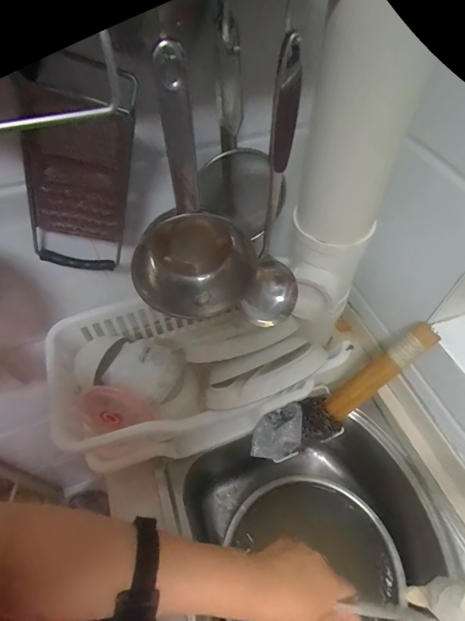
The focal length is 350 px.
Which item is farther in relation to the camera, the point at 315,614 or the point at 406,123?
the point at 406,123

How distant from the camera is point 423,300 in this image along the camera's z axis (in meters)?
0.65

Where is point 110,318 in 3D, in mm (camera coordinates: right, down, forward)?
(-207, 13, 590)

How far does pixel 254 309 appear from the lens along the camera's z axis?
0.48 metres

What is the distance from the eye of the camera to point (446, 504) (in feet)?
1.83

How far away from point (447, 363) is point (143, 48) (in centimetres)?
61.0

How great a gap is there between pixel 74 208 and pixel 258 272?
24.9 centimetres

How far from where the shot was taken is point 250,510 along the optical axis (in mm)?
665

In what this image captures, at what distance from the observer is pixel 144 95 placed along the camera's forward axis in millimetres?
339

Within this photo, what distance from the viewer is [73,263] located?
1.613 feet

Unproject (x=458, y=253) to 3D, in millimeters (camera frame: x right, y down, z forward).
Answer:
(379, -96, 582)

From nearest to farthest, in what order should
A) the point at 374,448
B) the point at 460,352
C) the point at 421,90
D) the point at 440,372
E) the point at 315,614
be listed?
the point at 315,614, the point at 421,90, the point at 460,352, the point at 440,372, the point at 374,448

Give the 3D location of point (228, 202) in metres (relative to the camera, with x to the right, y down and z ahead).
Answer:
(-0.005, -0.150, 0.483)

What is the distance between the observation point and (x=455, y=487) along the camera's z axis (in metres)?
0.57

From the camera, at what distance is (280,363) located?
480mm

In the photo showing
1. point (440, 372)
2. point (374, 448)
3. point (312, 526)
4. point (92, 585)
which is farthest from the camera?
point (374, 448)

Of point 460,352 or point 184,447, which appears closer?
point 460,352

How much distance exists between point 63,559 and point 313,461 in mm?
621

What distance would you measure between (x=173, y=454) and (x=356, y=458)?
0.43m

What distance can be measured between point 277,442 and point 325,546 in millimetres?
267

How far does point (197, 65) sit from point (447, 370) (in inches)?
22.66

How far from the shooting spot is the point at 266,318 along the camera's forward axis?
49.4 cm

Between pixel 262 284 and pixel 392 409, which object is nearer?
pixel 262 284
